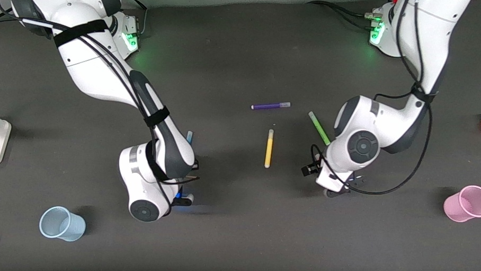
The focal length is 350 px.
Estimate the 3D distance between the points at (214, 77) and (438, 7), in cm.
76.9
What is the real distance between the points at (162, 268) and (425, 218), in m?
0.788
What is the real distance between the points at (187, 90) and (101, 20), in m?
0.546
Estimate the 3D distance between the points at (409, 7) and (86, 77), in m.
0.625
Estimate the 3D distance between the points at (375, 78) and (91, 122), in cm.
99.2
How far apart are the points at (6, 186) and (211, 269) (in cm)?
72.6
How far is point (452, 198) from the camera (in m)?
1.036
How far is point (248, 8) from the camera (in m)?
1.318
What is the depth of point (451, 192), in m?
1.053
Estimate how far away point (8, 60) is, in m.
1.298
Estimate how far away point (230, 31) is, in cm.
128.7
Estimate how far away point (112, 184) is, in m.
1.104
